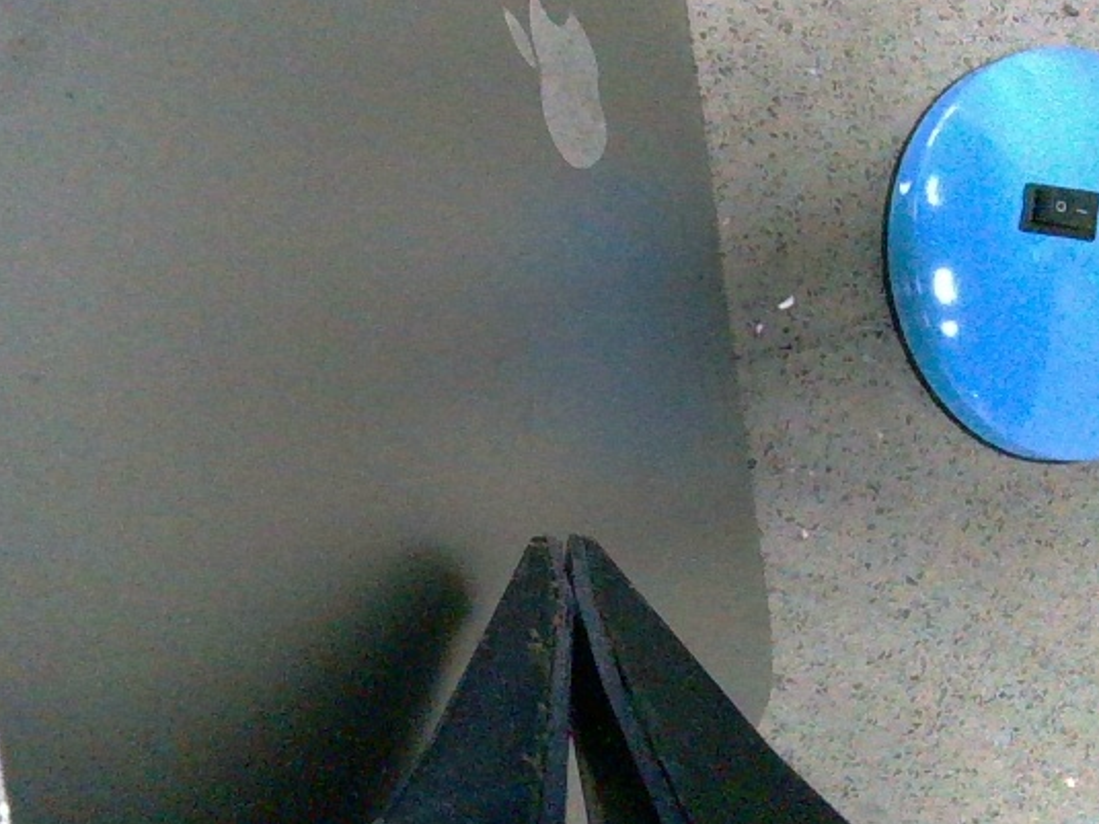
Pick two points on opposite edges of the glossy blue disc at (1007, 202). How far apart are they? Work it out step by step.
Real size ≈ 13.0 cm
Opposite edges: (1007, 58), (1007, 451)
Apparent size = 451 - 58 = 393 px
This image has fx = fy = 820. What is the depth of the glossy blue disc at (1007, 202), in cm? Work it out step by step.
Distance = focal length · real size / apparent size = 820 · 13.0 / 393 = 27.1 cm
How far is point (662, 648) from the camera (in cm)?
7.8
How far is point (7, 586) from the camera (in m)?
0.063
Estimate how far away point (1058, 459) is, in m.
0.271
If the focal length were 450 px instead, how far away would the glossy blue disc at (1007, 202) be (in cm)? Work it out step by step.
Distance = focal length · real size / apparent size = 450 · 13.0 / 393 = 14.9 cm
